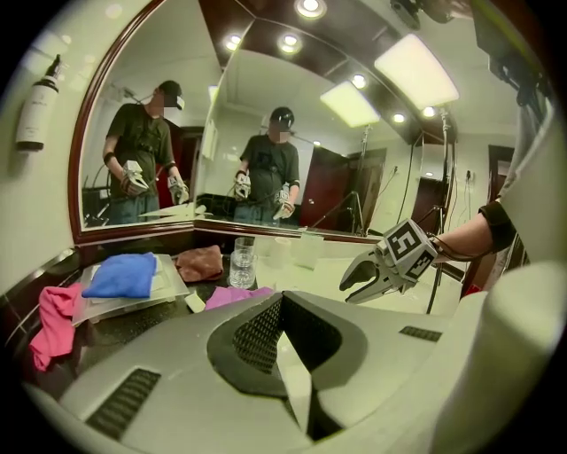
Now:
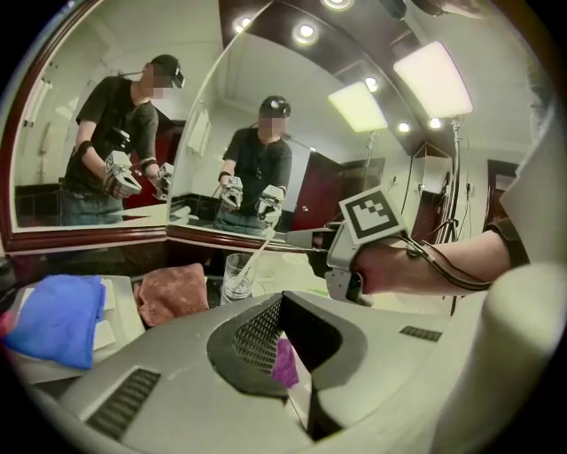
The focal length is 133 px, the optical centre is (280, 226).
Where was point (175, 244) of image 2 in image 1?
[201, 232]
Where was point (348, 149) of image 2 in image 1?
[349, 142]
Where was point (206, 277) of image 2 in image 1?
[222, 255]
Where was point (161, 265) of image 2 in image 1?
[190, 247]
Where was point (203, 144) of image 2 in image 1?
[212, 148]
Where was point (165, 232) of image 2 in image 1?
[192, 225]
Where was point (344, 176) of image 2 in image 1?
[349, 167]
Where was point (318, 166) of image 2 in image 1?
[322, 159]
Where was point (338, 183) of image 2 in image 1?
[344, 174]
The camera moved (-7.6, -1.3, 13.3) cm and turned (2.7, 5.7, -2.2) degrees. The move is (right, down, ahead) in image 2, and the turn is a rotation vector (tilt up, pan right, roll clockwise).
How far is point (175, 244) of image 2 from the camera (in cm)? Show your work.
Match in image 1: (201, 232)
Lens distortion: too large to triangulate
Estimated depth ~ 28.7 cm
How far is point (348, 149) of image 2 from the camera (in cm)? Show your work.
Match in image 1: (349, 142)
Lens distortion: too large to triangulate
Estimated depth ~ 178.2 cm
